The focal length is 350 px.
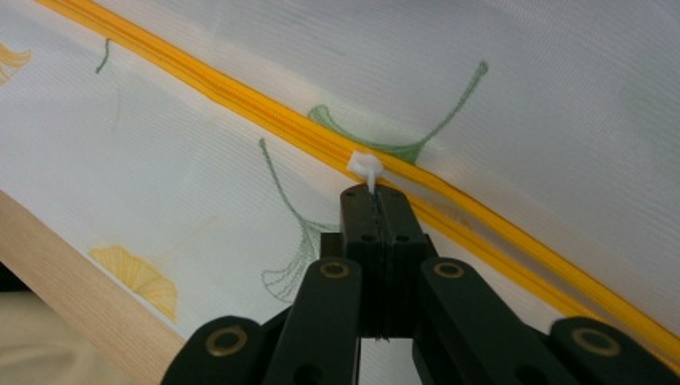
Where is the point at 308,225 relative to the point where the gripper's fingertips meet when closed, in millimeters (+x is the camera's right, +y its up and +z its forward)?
(-22, -8, 41)

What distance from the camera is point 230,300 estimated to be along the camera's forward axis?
6.37 inches

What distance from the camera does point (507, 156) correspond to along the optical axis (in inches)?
5.00

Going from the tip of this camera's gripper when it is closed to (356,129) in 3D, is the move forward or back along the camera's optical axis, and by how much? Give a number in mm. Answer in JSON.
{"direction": "forward", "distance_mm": 32}

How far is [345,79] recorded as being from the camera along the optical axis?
0.14 meters

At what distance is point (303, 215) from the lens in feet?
0.50

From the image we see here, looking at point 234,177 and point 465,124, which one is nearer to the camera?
point 465,124

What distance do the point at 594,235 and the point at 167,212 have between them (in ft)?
0.60

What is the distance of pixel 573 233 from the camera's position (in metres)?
0.12

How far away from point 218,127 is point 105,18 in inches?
3.56

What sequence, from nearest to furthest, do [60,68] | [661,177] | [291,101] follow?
1. [661,177]
2. [291,101]
3. [60,68]

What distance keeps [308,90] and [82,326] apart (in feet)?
0.63

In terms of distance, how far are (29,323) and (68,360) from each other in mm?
39

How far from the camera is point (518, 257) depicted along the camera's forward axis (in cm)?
13.1

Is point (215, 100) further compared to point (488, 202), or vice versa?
point (215, 100)

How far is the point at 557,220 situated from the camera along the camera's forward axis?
126 millimetres

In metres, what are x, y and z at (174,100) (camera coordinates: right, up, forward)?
(-0.080, 0.045, 0.169)

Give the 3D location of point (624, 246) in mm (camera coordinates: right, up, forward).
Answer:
(98, -18, 119)

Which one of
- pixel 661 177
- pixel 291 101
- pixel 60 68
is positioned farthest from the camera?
pixel 60 68

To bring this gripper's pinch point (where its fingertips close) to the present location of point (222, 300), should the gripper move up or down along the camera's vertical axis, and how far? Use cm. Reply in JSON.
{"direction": "down", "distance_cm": 4.4}

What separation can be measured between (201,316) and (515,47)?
177 mm

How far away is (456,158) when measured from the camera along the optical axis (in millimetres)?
135

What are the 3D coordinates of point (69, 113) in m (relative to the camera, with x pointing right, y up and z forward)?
(-0.145, 0.043, 0.186)

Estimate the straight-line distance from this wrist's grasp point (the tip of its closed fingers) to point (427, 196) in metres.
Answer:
0.03

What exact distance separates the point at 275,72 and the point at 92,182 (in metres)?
0.12

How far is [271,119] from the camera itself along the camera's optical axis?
0.502 feet

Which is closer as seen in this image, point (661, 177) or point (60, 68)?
point (661, 177)
